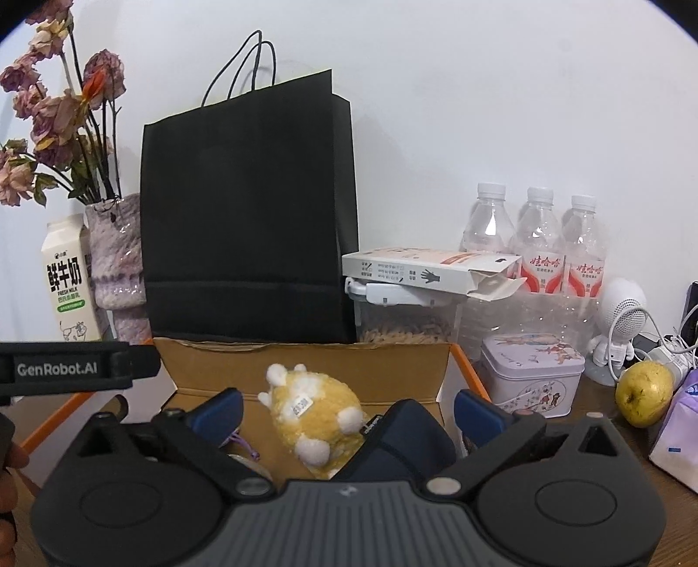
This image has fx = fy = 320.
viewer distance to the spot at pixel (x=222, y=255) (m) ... 0.310
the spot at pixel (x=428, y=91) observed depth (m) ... 0.313
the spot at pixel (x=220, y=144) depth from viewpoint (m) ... 0.275
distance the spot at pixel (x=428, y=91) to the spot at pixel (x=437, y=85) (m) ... 0.015
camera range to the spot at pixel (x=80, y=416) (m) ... 0.191
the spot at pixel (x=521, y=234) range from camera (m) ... 0.332
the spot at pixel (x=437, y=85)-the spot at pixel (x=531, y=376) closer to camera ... spot at pixel (x=531, y=376)
